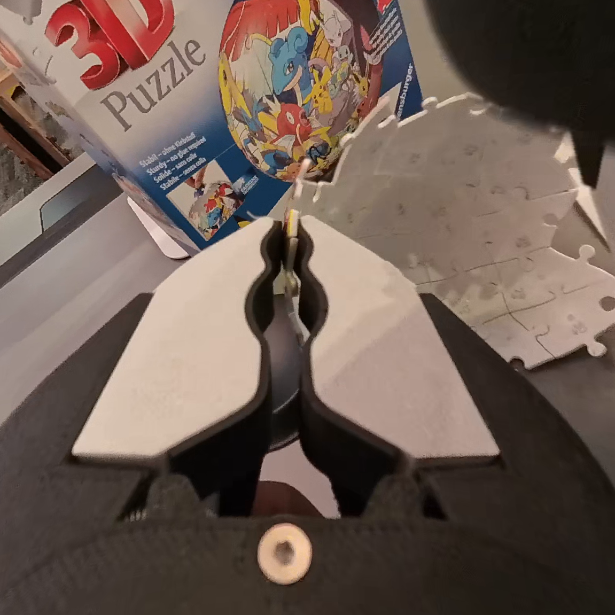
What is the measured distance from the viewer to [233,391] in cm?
7.4

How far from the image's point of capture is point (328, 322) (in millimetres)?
88

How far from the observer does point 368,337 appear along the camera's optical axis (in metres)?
0.085

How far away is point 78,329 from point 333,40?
27.6 centimetres

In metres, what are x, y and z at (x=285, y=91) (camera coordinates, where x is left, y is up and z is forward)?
(0.013, 0.119, 0.221)

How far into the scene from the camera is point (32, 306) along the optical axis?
0.380 m

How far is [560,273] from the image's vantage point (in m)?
0.188

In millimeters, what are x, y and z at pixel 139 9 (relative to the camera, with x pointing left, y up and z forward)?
(69, 122, 159)

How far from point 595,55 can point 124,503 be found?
0.233ft

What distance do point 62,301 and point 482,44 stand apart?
1.317 feet

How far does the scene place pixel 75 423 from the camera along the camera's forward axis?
0.225 feet

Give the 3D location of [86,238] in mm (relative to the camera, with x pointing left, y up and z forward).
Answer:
(220, 71, 409)

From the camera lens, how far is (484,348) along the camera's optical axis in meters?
0.084

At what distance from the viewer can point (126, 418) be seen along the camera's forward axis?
0.228 ft

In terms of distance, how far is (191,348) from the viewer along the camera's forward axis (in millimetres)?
81
